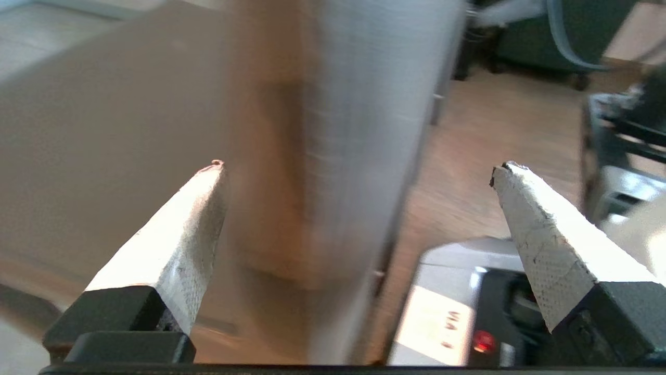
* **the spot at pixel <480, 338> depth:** 507 millimeters.
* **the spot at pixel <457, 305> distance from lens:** 556 millimeters.
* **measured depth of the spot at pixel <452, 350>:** 505 millimeters.
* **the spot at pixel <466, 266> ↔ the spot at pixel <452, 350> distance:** 157 millimeters.
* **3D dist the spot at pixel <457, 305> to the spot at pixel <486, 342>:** 70 millimeters.
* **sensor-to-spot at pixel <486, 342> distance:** 503 millimeters.
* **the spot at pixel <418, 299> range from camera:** 563 millimeters.
